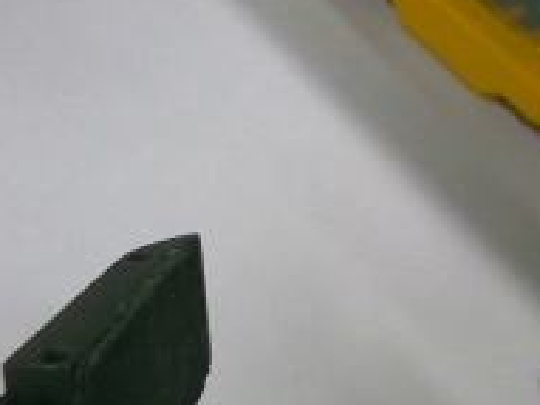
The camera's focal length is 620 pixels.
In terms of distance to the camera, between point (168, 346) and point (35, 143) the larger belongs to point (35, 143).
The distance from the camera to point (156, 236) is 19 centimetres.
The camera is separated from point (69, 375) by 7 centimetres.
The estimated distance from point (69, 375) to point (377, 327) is 12 centimetres.
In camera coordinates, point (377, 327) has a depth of 18 centimetres.
